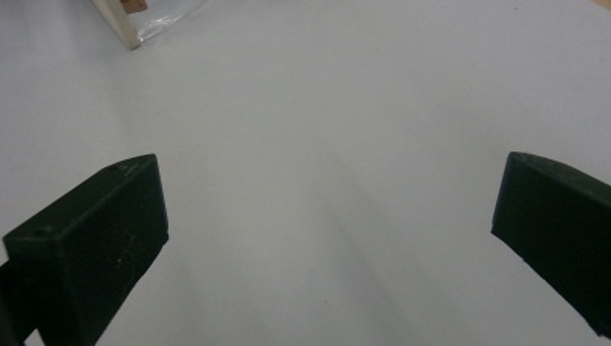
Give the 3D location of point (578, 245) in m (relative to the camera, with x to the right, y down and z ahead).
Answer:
(0.056, 0.015, 0.067)

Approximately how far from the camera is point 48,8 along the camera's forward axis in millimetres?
323

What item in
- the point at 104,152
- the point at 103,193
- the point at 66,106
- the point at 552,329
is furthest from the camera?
the point at 66,106

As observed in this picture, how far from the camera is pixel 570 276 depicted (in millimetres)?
69

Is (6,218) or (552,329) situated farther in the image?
(6,218)

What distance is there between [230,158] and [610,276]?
0.649 ft

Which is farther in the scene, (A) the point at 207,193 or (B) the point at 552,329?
(A) the point at 207,193

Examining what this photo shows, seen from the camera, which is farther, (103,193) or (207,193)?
(207,193)

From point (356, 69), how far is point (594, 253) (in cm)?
21.2

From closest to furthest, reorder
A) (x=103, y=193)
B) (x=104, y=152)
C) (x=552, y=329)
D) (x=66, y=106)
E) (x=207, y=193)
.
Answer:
(x=103, y=193), (x=552, y=329), (x=207, y=193), (x=104, y=152), (x=66, y=106)

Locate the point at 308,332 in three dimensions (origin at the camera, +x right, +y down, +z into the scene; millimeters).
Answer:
(2, 83, 173)

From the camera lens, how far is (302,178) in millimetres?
214

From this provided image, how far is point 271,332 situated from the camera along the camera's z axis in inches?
6.87

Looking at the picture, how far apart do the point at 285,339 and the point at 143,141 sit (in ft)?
0.543

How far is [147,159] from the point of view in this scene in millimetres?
79

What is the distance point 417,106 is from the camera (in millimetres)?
233

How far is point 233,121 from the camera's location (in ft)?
0.787

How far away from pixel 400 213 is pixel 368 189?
0.95 inches

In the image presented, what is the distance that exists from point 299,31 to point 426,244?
19.7 centimetres

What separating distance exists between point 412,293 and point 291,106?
0.479ft

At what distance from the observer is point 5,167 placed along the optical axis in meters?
0.238

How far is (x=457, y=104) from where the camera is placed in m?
0.231

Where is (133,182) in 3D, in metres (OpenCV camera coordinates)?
(-0.038, 0.002, 0.073)
